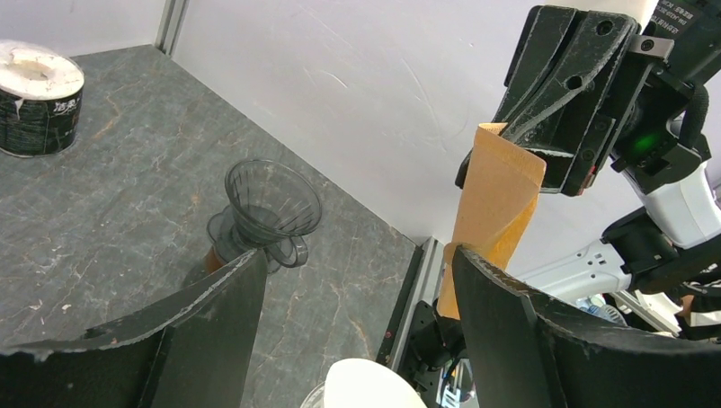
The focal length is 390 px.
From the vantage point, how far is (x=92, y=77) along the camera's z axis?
2.149ft

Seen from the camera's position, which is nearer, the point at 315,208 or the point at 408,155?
the point at 315,208

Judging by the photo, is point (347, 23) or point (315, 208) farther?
point (347, 23)

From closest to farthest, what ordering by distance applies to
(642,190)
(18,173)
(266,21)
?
(642,190)
(18,173)
(266,21)

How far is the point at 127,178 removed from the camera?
0.56m

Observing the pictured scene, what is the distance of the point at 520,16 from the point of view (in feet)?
2.07

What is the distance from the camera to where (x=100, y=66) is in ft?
2.24

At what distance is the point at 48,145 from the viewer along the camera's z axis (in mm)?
500

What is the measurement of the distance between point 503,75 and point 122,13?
0.70 meters

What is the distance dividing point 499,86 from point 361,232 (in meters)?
0.37

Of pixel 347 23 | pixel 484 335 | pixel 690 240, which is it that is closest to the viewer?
pixel 484 335

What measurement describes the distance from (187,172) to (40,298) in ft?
0.91

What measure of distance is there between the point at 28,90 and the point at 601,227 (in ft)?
3.04

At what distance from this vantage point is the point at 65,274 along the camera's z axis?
0.43 meters

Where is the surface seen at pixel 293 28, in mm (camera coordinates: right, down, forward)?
(-131, -343, 759)

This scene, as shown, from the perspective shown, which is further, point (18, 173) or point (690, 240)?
point (18, 173)

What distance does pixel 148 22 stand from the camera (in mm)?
784

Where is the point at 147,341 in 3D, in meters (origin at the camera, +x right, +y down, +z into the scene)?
(-0.037, 0.024, 0.067)

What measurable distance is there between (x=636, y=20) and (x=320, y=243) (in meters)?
0.55

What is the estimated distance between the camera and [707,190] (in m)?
0.38

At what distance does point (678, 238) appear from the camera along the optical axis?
43.5 cm

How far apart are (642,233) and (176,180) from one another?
652 mm

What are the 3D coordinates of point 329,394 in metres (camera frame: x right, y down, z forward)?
(-0.020, 0.125, 0.253)
